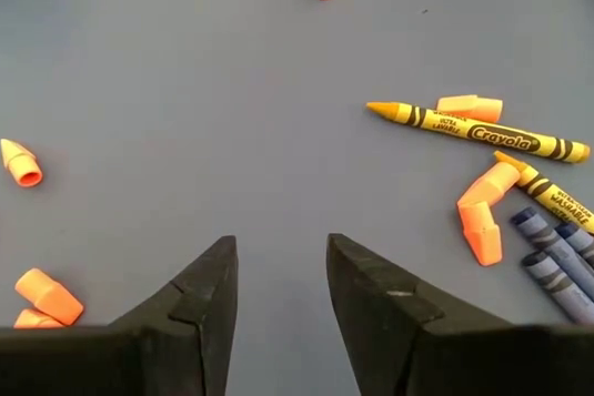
Prompt: Suppose a robot must pull the grey-blue crayon at (579, 307), not push it, so it ends up further off-centre in the image. Which side of the grey-blue crayon at (579, 307) should the gripper hold, left or right?
A. right
B. left
Response: A

Prompt: If I slice the image with a vertical cut through the gripper, which piece, left or right, would not contain the yellow crayon at (550, 146)?
A. right
B. left
Response: B

